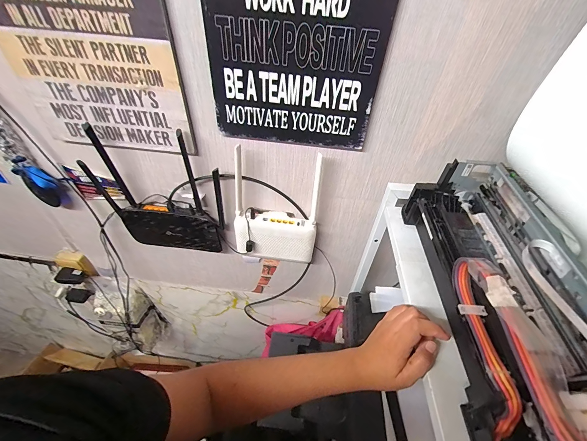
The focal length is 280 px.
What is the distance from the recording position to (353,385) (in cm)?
35.1

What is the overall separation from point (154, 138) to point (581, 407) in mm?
658

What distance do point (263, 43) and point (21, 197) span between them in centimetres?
83.8

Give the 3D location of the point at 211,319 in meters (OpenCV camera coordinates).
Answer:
(-0.314, 0.376, 1.050)

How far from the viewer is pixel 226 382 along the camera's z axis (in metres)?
0.35

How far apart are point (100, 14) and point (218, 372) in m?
0.56

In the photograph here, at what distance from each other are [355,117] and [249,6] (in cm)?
21.7

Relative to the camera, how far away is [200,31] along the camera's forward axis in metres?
0.40

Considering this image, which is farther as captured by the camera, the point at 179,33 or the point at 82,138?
the point at 82,138

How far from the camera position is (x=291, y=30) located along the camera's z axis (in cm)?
38.7

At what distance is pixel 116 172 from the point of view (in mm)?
615

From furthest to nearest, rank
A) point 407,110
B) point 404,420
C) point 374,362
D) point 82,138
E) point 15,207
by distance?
point 15,207, point 82,138, point 404,420, point 407,110, point 374,362

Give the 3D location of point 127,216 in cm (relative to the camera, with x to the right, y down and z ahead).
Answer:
(-39.6, -0.9, 65.5)

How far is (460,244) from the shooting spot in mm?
397

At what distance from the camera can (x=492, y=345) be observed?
0.938ft

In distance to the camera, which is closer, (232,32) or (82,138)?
(232,32)

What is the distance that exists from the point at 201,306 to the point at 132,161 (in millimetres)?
595

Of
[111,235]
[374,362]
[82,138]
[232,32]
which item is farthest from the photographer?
[111,235]

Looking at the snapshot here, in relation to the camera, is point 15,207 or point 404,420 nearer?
point 404,420

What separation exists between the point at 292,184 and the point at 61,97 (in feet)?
1.54

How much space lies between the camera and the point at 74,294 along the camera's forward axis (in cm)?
96.4

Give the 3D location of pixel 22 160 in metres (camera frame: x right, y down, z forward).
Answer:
(-0.625, -0.138, 0.634)

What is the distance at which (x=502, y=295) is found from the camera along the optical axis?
0.26 meters
